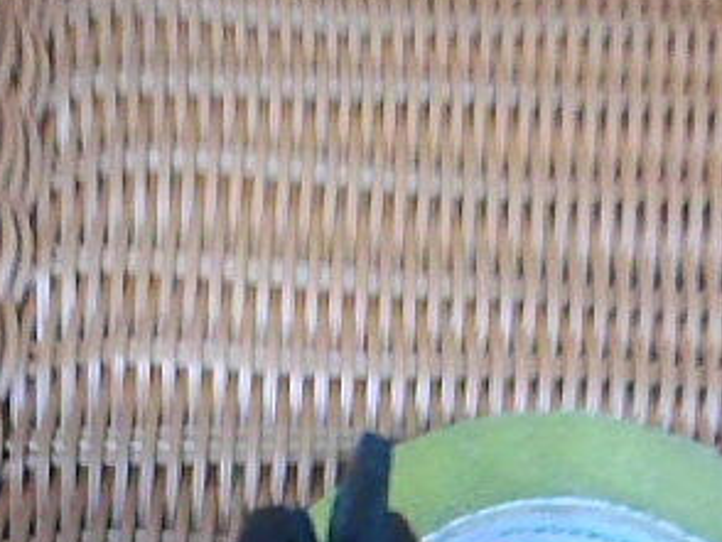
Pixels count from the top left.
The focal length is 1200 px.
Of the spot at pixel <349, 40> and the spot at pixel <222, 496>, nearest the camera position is the spot at pixel <222, 496>.
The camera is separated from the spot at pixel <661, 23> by 0.306 m.
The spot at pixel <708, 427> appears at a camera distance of 0.259 m.
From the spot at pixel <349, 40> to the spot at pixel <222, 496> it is 0.117 m.
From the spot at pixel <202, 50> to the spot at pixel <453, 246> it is 0.077 m.
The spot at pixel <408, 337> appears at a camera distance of 0.262 m.
